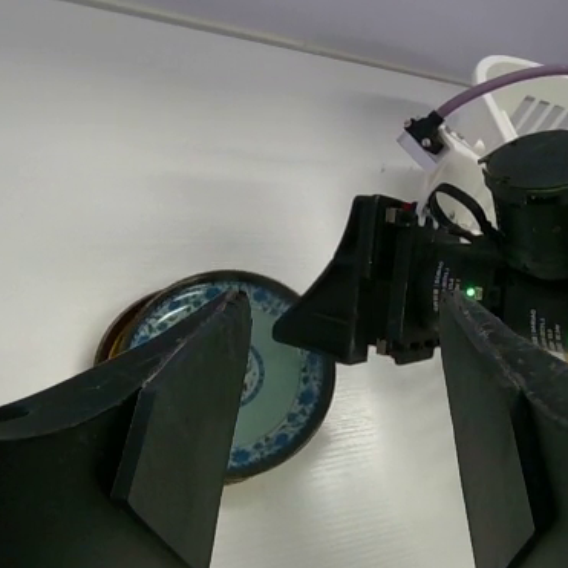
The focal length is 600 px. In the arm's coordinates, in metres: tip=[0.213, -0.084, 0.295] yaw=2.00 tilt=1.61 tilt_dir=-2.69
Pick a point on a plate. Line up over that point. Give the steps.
Plate: pixel (288, 391)
Going straight down, the gripper lands at: (136, 563)
Error right in the image ~ 0.075 m
Error up in the image ~ 0.113 m
Image right, in the arm's axes = (cos(yaw), sin(yaw)) = (cos(2.00), sin(2.00)) = (-0.416, 0.909)
Image up, in the arm's axes = (-sin(yaw), cos(yaw)) = (-0.909, -0.416)
Move = error right * image right + error up * image up = 0.075 * (-0.416, 0.909) + 0.113 * (-0.909, -0.416) = (-0.134, 0.021) m
Goal = tip + move = (0.213, -0.084) + (-0.134, 0.021) = (0.079, -0.063) m
Length of the move = sqrt((-0.134)**2 + 0.021**2) = 0.136 m
Lined up to begin with (within 0.02 m)? 0.136 >= 0.02, so no
